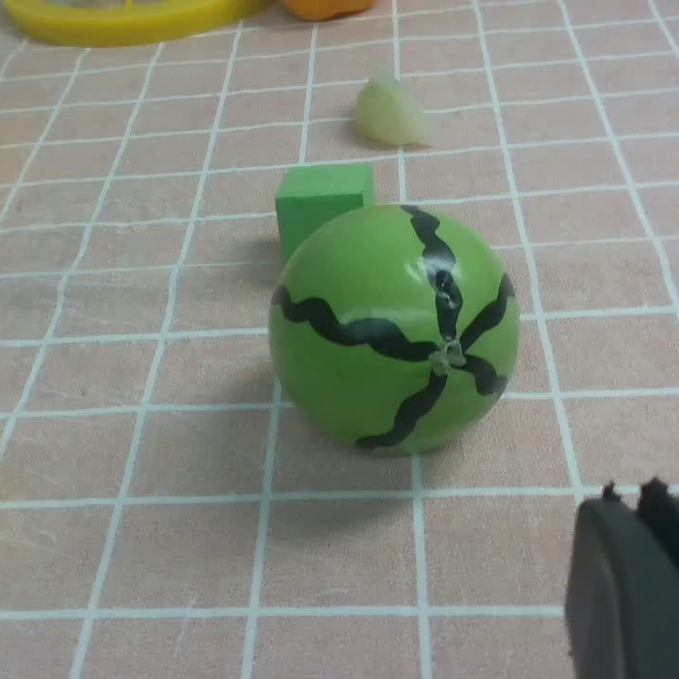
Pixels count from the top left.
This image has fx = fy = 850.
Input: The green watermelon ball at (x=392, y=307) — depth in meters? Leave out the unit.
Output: 0.233
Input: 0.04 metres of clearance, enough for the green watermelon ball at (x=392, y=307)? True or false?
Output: false
